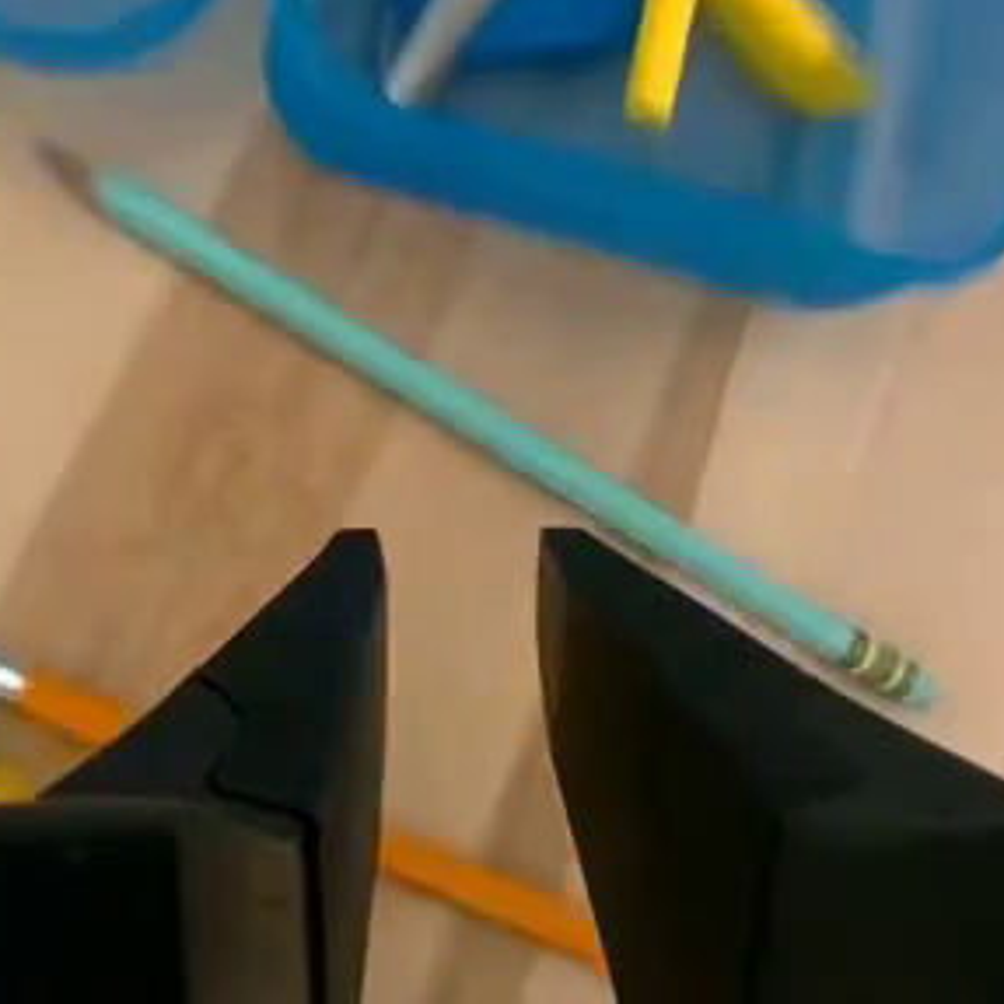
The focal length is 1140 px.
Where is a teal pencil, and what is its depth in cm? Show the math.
Position in the image: (869, 659)
Edges: (39, 150), (932, 700)
Size in pixels = sqrt((932 - 39)^2 + (700 - 150)^2) = 1049 px
Physical size ≈ 20.0 cm
Depth = focal length * physical size / size in pixels = 1140 * 20.0 / 1049 = 21.7 cm
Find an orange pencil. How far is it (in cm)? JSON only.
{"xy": [425, 865], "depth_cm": 18.9}
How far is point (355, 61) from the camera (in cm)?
21.8
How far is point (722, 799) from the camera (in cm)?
6.3
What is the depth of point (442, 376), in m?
0.208
